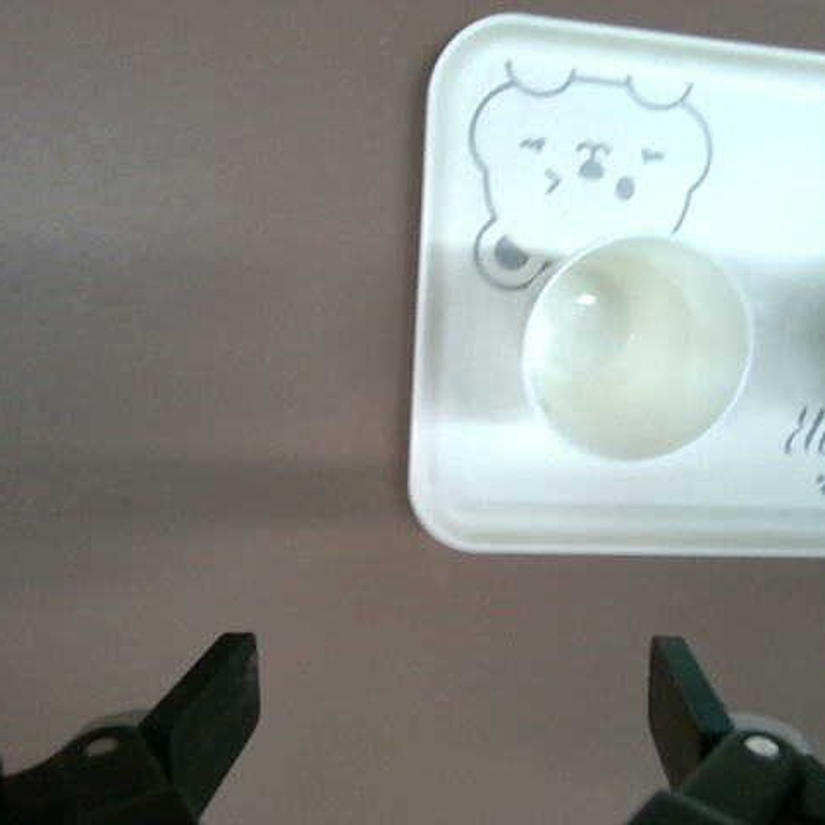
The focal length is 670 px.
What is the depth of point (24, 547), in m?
0.29
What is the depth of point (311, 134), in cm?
26.5
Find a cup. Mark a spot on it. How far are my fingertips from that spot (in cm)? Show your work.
Where the fingertips would meet: at (453, 671), depth ≈ 16.4 cm
Cup: at (636, 330), depth ≈ 29.0 cm
Ahead = object depth − fingertip depth = 29.0 − 16.4 = 12.6 cm
Right of the fingertips ≈ 7.2 cm
Down from the fingertips ≈ -10.1 cm
Straight-line distance = √(ahead² + right² + down²) = √(12.6² + 7.2² + (-10.1)²) = 17.7 cm
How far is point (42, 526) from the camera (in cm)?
28.8
